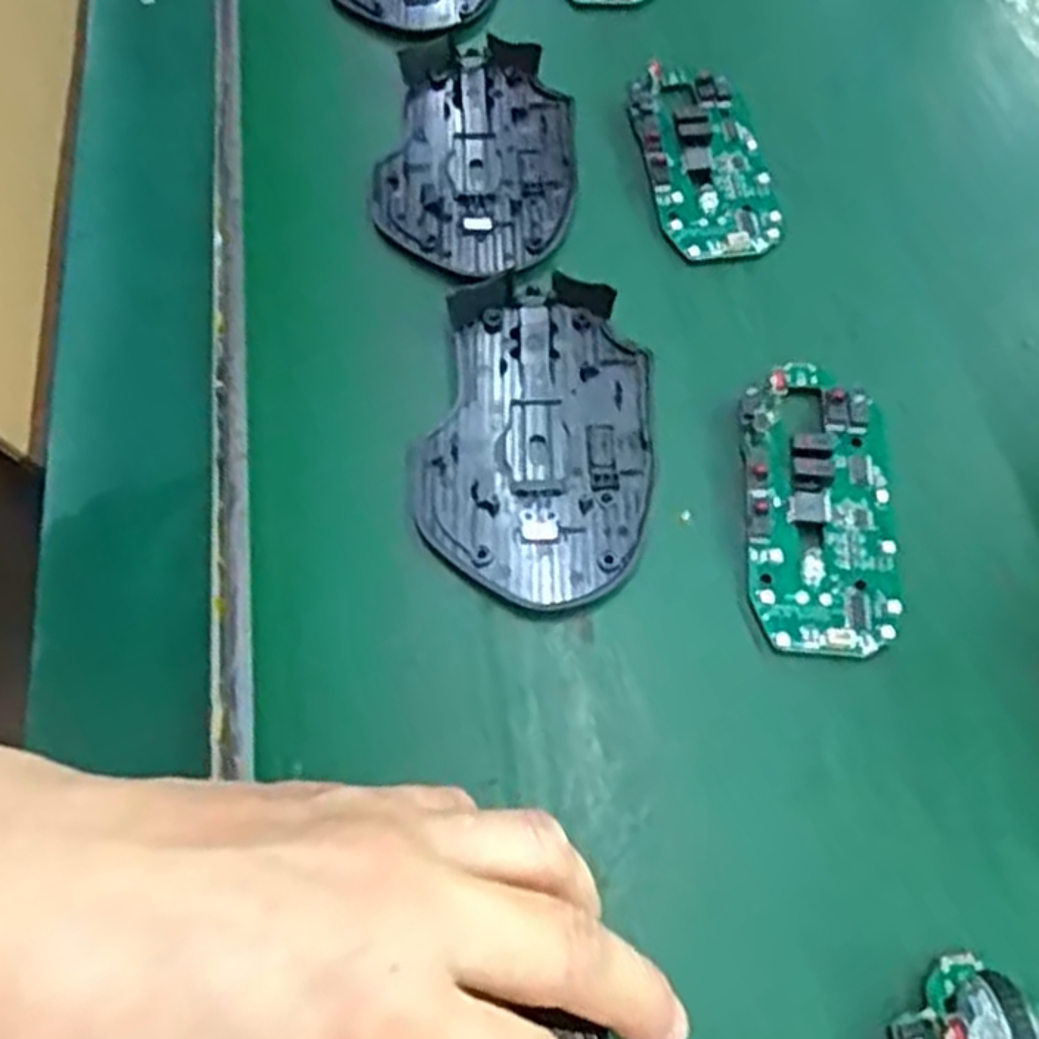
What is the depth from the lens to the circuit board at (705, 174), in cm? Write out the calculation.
Edges: (655, 60), (716, 262)
Actual size parallel to the image plane: about 8.2 cm
Apparent size = sqrt((716 - 655)^2 + (262 - 60)^2) = 211 px
Focal length: about 1040 px
Depth = focal length * actual size / apparent size = 1040 * 8.2 / 211 = 40.4 cm
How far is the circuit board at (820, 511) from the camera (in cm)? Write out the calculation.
Edges: (807, 364), (829, 657)
Actual size parallel to the image plane: about 9.1 cm
Apparent size = sqrt((829 - 807)^2 + (657 - 364)^2) = 294 px
Depth = focal length * actual size / apparent size = 1040 * 9.1 / 294 = 32.2 cm
